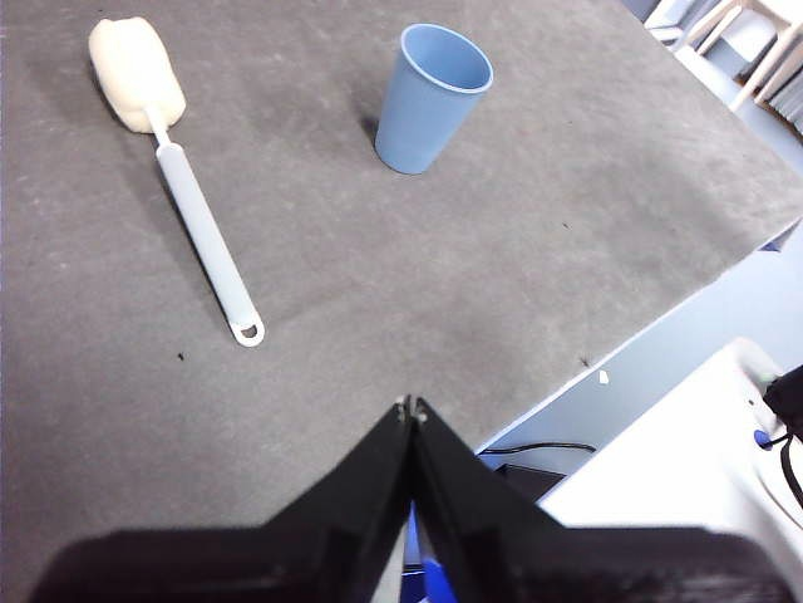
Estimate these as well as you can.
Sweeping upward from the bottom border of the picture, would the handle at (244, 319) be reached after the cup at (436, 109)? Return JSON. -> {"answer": "no"}
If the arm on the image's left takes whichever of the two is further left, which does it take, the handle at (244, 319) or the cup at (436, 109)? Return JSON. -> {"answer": "the handle"}
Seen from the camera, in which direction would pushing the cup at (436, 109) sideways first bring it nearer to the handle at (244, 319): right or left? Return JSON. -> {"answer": "left"}
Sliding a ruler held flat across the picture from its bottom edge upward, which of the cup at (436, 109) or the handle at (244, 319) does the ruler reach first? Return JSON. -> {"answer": "the handle"}
